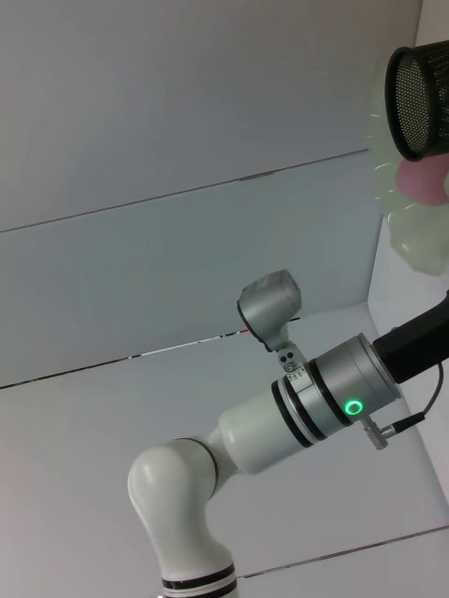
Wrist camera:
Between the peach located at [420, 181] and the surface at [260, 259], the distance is 13 inches.
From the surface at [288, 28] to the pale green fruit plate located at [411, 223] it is 10 inches.
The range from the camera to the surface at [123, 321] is 37 inches.
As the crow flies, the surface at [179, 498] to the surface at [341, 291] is 26 inches.
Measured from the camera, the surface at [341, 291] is 40 inches away.
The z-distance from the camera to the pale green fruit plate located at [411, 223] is 26 inches.
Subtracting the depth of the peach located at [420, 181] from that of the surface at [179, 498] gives -6 inches.
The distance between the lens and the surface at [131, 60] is 22 inches.
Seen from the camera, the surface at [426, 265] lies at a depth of 25 inches.
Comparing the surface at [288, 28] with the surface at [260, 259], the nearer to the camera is the surface at [288, 28].
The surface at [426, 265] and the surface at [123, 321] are 20 inches apart.
